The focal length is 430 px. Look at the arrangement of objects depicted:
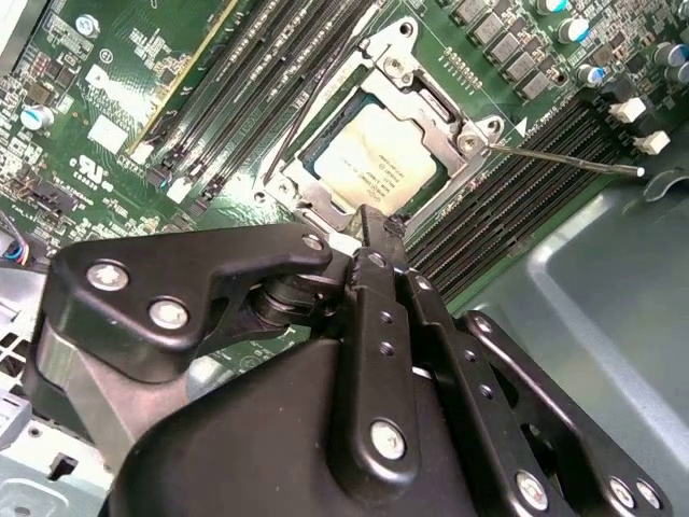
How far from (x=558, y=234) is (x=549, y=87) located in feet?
0.23

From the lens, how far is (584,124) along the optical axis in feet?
0.60

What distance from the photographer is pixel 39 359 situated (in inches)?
2.84

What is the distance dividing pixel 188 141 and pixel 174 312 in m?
0.13

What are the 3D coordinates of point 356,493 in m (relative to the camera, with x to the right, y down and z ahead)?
(0.002, 0.033, 0.059)

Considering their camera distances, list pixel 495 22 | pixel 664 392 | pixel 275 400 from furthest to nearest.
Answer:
pixel 495 22
pixel 664 392
pixel 275 400

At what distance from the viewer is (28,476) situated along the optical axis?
0.533 feet

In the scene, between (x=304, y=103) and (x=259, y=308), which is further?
(x=304, y=103)

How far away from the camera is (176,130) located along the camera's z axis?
0.18m

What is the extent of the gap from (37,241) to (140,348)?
0.18 metres

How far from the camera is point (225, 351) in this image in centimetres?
24.1

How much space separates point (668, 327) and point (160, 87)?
0.21 meters

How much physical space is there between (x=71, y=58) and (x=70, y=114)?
0.02 m

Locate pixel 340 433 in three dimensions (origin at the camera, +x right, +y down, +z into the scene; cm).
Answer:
(0.0, 2.6, 6.3)

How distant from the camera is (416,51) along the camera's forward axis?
171mm

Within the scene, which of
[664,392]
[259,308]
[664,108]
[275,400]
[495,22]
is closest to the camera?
[275,400]

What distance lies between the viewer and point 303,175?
0.19 metres

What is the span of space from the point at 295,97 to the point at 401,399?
14.2 cm

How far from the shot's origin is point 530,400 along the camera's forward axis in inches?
3.97

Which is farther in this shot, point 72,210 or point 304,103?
point 72,210

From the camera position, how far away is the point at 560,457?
91 mm

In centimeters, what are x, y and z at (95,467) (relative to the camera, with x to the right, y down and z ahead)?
(-9.9, 8.5, 16.9)

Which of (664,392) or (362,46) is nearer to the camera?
(664,392)
